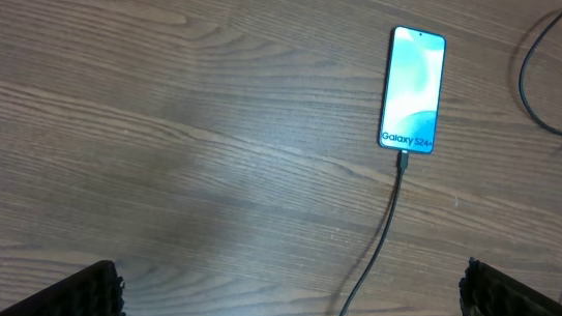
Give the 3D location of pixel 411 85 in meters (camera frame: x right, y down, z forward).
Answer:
(0.167, -0.093, 0.430)

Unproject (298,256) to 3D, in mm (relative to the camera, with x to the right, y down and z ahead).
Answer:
(21, 119, 406)

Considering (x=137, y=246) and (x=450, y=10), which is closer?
(x=137, y=246)

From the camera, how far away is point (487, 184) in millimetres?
458

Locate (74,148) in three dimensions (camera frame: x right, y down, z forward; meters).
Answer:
(-0.225, -0.010, 0.364)

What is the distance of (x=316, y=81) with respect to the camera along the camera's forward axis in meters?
0.416

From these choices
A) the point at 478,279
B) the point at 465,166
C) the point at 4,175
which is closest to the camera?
the point at 478,279

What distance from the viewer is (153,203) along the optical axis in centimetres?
37.7

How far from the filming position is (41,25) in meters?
0.362

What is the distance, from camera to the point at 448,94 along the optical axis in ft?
1.477

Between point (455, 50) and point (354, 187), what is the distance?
0.236 meters

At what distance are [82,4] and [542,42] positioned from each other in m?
0.608

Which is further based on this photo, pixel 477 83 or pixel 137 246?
pixel 477 83

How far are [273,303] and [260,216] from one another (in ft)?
0.347

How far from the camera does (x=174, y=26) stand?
0.387 metres

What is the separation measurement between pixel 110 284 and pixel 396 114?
398 mm

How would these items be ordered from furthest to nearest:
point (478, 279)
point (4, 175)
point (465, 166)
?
point (465, 166) > point (4, 175) > point (478, 279)

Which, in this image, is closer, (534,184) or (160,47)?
(160,47)

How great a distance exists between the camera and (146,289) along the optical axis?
1.226 feet

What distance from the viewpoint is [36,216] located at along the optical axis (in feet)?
1.166

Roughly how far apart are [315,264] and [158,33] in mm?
327

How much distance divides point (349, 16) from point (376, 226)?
26.8 centimetres

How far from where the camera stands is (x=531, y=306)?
0.231 ft
